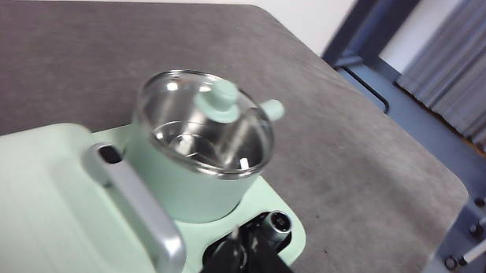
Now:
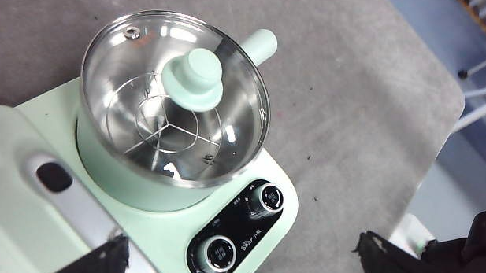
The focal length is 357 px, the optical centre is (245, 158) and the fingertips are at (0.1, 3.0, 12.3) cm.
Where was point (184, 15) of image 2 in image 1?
[213, 75]
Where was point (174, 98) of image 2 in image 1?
[203, 116]
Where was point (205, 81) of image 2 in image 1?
[227, 98]
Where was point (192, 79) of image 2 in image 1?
[218, 97]
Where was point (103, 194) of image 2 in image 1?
[147, 191]
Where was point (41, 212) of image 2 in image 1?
[93, 191]
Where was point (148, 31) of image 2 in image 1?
[185, 86]
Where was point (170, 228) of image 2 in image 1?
[191, 235]
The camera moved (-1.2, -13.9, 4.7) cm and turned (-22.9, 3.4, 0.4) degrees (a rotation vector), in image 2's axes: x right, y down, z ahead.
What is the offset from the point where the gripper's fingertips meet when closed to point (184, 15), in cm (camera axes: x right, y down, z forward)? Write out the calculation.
Same point in image 1: (213, 75)
Lens distortion: small
With the camera's turn undone = (213, 75) rotated by (22.9, -3.4, -0.4) degrees = (181, -102)
Disparity in y = -102 − 15 = -117 px
Pixels from centre = -102 − 158 = -260 px
Depth = (focal length × move down − pixels from centre × move ahead) ÷ disparity = (357 × (-13.9) − (-260) × 4.7) ÷ (-117) = (-4962.3 − (-1222)) ÷ (-117) = -3740.3 ÷ (-117) = 32.0 cm
Right of the camera = (x − centre x) × depth ÷ focal length = (184 − 245) × 32.0 ÷ 357 = -5.5 cm
Down from the camera = (y − centre y) × depth ÷ focal length = (15 − 158) × 32.0 ÷ 357 = -12.8 cm
From the fingertips = (right, down, depth) − fingertips = (-5.5, -12.8, 32.0) − (0.1, 3.0, 12.3) = (-5.6, -15.8, 19.7) cm
Between the fingers? no
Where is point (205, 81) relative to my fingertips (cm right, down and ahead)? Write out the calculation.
Same point in image 1: (227, 98)
Lens distortion: small
With the camera's turn undone = (227, 98) rotated by (22.9, -3.4, -0.4) degrees = (199, -70)
Disparity in y = -70 − 81 = -151 px
Pixels from centre = -70 − 158 = -228 px
Depth = (focal length × move down − pixels from centre × move ahead) ÷ disparity = (357 × (-13.9) − (-228) × 4.7) ÷ (-151) = (-4962.3 − (-1071.6)) ÷ (-151) = -3890.7 ÷ (-151) = 25.8 cm
Right of the camera = (x − centre x) × depth ÷ focal length = (205 − 245) × 25.8 ÷ 357 = -2.9 cm
Down from the camera = (y − centre y) × depth ÷ focal length = (81 − 158) × 25.8 ÷ 357 = -5.6 cm
From the fingertips = (right, down, depth) − fingertips = (-2.9, -5.6, 25.8) − (0.1, 3.0, 12.3) = (-3.0, -8.6, 13.5) cm
Between the fingers? no
